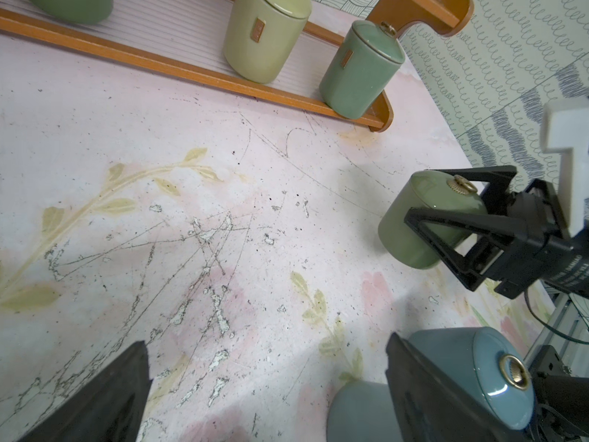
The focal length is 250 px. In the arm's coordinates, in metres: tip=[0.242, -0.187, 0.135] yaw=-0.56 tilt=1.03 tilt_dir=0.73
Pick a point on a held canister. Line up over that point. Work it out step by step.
Held canister: pixel (400, 230)
Spot straight below the gripper: (202, 357)
Error right in the picture ≈ 0.181 m
Error up in the picture ≈ 0.111 m
Picture right, in the arm's axes = (cos(yaw), sin(yaw)) = (cos(-0.56), sin(-0.56)) = (0.847, -0.531)
Picture up, in the arm's axes = (-sin(yaw), cos(yaw)) = (0.531, 0.847)
Move = error right × picture right + error up × picture up = 0.181 × (0.847, -0.531) + 0.111 × (0.531, 0.847) = (0.212, -0.002) m
Goal = tip + move = (0.242, -0.187) + (0.212, -0.002) = (0.454, -0.189) m
Distance to move = √(0.212² + (-0.002)²) = 0.212 m
Lined up before moving (within 0.02 m)? 0.212 ≥ 0.02, so no
